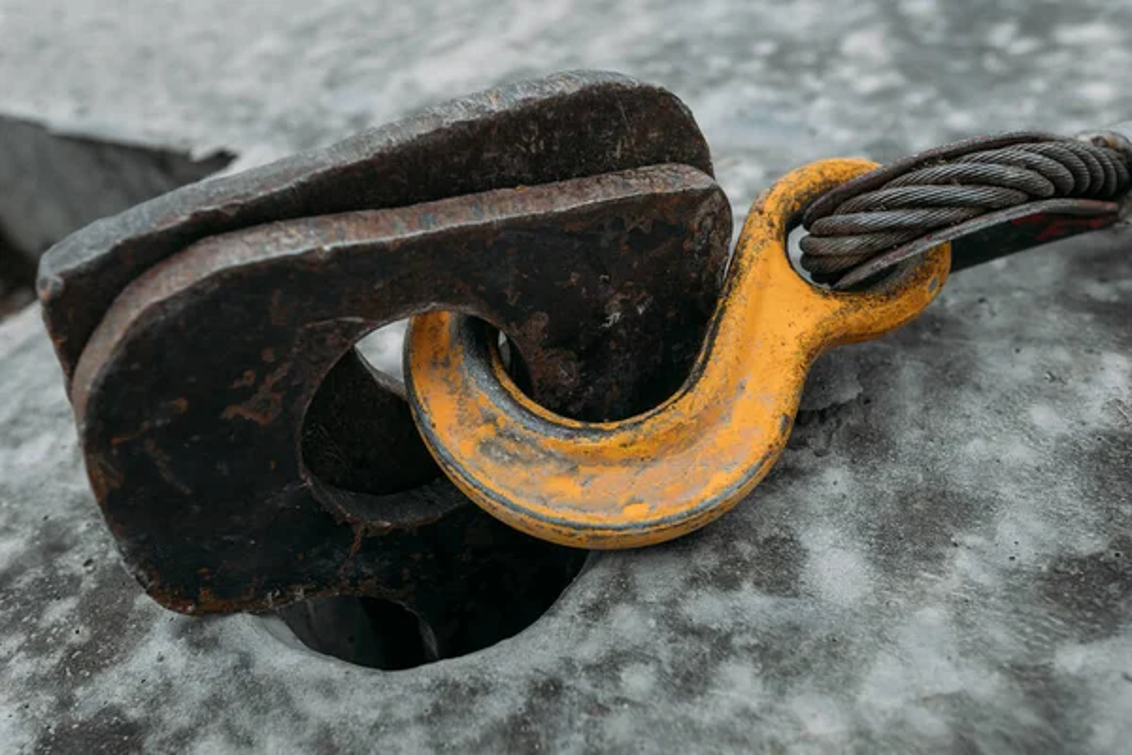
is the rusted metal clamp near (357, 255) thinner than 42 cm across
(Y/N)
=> Y
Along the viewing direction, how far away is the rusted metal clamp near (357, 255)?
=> I'd say 58.7 cm.
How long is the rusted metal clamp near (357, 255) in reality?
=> 27.0 cm end to end.
